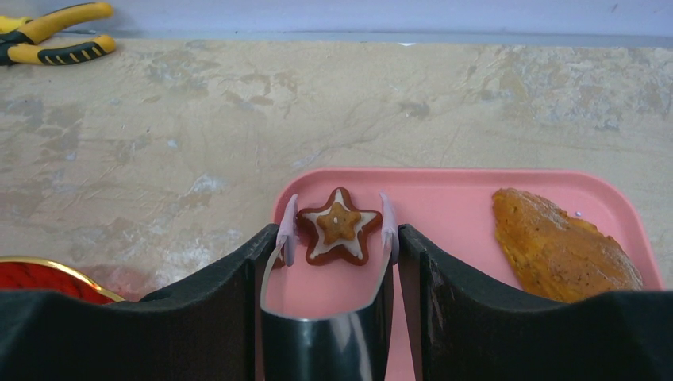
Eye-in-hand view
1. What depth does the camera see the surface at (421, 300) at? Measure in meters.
Approximately 0.102 meters.
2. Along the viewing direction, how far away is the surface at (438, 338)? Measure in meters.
Its depth is about 0.085 meters.
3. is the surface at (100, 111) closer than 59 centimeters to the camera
yes
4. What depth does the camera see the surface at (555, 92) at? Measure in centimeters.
Estimated at 26.0 centimeters.
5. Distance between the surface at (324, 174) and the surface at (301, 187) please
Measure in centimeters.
Somewhere around 1.7 centimeters.
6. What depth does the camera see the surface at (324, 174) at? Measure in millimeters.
About 227 millimeters.
